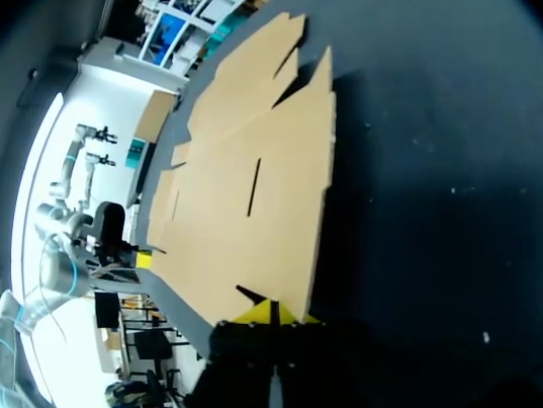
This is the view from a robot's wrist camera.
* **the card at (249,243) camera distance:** 12.9 centimeters
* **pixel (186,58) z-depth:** 242.0 centimeters
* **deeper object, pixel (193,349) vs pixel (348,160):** pixel (193,349)
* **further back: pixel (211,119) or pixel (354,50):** pixel (211,119)
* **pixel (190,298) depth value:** 18.0 centimeters
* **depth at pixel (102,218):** 28.3 centimeters
